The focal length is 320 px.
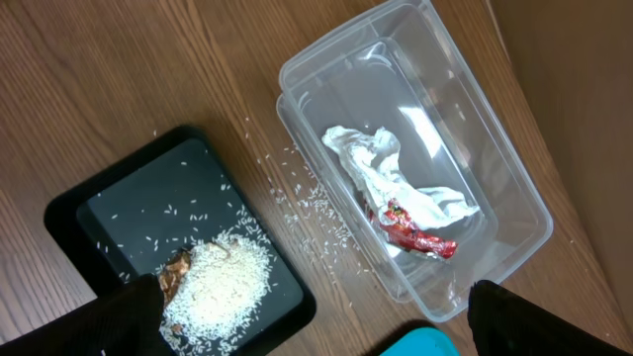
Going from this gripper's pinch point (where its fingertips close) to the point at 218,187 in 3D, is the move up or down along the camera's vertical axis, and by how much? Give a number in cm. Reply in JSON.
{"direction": "up", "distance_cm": 2.4}

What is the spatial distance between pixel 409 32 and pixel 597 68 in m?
0.235

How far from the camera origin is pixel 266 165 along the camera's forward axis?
0.407 m

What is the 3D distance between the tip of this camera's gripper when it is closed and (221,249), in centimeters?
32.3

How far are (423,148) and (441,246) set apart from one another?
135 millimetres

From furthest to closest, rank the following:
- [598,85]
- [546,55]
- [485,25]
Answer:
[485,25] → [546,55] → [598,85]

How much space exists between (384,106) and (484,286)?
372 mm

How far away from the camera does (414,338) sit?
1.444 feet

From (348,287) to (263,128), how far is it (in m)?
0.236

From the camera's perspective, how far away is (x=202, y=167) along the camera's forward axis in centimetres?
38.8

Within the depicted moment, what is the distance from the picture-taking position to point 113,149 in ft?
1.224

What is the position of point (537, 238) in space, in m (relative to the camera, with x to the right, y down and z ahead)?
(0.251, 0.068, 0.364)

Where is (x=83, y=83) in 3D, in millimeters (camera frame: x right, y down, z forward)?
(-272, -111, 367)

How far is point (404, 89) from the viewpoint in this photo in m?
0.440

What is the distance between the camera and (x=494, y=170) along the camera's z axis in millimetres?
403

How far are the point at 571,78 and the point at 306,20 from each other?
35.8 centimetres

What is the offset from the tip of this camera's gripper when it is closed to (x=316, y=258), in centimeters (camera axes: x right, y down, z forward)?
(-0.1, 6.9, 32.4)

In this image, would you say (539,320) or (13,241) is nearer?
(539,320)

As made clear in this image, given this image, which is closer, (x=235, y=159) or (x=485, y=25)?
(x=235, y=159)

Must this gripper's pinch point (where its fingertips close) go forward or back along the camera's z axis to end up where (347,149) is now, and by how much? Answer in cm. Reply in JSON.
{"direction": "forward", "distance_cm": 28.0}

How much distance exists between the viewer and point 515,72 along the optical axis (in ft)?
1.581

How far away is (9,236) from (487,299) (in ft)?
1.552

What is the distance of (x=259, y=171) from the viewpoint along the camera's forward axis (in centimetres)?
40.5

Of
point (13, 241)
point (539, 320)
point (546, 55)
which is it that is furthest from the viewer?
point (546, 55)

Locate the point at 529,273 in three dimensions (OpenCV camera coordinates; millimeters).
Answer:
(321, 143, 483)

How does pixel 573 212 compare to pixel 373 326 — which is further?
pixel 573 212

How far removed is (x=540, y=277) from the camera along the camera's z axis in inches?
19.15
